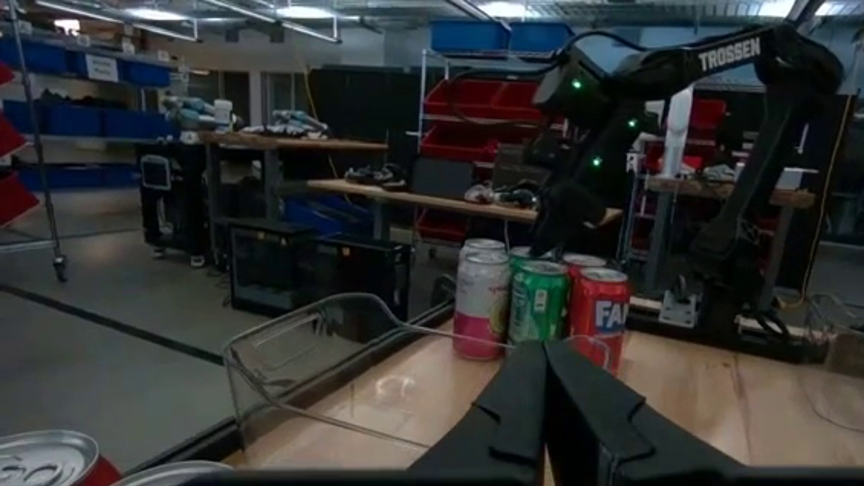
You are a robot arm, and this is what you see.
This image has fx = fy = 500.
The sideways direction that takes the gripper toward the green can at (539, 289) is right.
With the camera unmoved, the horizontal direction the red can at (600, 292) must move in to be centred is left.
